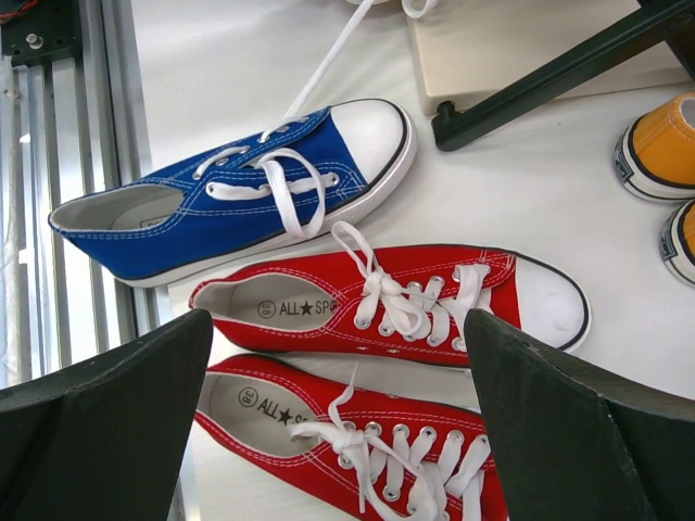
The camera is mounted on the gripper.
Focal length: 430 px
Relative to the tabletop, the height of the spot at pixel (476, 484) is 4.6 centimeters.
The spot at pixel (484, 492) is 4.2 centimeters above the tabletop.
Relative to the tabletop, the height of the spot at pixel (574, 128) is 0.0 centimeters.
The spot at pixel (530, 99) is 6.2 centimeters above the tabletop.
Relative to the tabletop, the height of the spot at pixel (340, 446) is 6.8 centimeters.
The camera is 31.3 centimeters above the tabletop.
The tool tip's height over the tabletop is 16.5 centimeters.
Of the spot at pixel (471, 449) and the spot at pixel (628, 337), the spot at pixel (628, 337) is lower.
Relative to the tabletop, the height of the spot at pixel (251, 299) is 2.5 centimeters.
